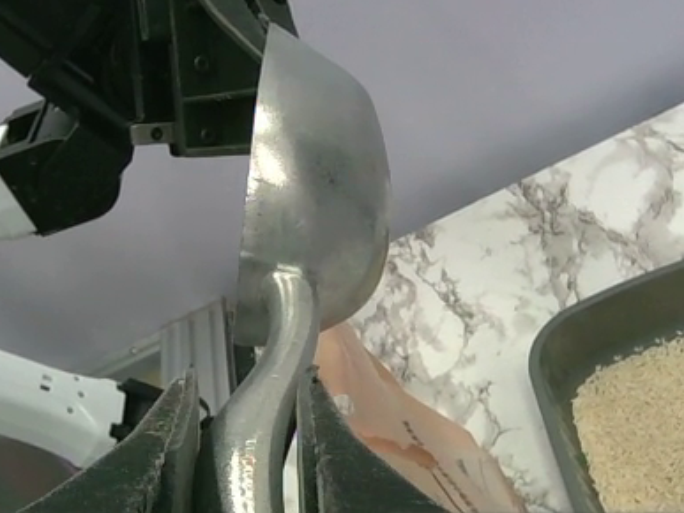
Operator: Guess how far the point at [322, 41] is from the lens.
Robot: 71.6 cm
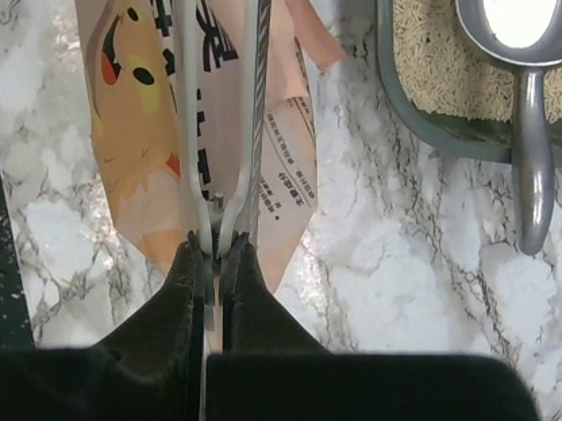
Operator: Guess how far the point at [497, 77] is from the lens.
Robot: 33.3 cm
